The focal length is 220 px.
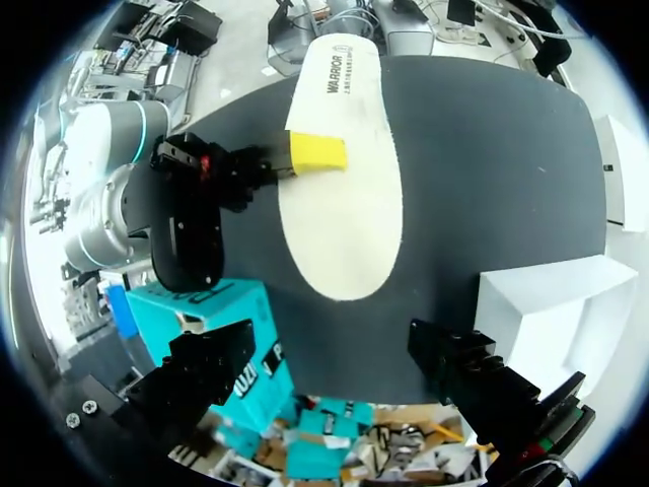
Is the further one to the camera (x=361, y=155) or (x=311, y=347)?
(x=311, y=347)

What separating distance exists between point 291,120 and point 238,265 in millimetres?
335

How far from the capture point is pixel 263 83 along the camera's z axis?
1.024 metres

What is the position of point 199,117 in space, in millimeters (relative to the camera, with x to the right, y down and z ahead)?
(-1034, -1043, 1211)

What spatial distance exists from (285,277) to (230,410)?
0.339 m

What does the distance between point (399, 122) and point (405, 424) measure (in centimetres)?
180.4

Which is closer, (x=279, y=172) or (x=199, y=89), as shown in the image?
(x=279, y=172)

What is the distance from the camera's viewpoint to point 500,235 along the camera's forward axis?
0.842ft

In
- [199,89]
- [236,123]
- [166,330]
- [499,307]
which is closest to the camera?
[499,307]

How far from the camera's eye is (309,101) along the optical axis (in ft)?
0.441

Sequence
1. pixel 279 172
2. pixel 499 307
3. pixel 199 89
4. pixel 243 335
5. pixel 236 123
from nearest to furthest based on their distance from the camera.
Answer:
pixel 243 335, pixel 279 172, pixel 499 307, pixel 236 123, pixel 199 89

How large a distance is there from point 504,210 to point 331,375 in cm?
45.3

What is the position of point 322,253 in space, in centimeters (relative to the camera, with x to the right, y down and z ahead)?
(-0.5, 0.2, 13.8)

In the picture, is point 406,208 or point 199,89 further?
point 199,89

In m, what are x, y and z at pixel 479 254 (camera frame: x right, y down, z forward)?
(0.230, 0.007, 0.274)

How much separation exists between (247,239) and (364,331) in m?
0.271

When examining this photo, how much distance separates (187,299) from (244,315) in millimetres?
113

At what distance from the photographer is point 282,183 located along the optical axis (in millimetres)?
138

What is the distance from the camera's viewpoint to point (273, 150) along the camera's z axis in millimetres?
118

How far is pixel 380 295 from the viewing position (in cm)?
33.5

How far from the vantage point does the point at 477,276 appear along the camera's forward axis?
281 mm

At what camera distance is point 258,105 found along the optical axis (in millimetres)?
322

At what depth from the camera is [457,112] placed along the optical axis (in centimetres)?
23.5
